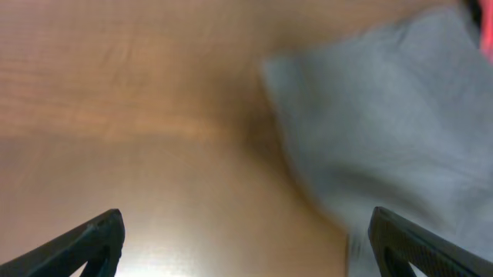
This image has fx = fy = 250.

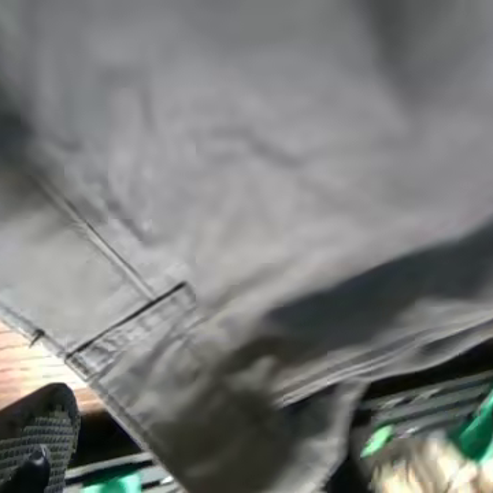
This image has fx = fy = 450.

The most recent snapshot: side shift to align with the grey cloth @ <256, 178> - Left 10 mm
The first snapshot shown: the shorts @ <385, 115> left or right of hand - Right
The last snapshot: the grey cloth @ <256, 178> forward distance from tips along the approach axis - 79 mm
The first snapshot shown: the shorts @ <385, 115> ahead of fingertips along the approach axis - 211 mm
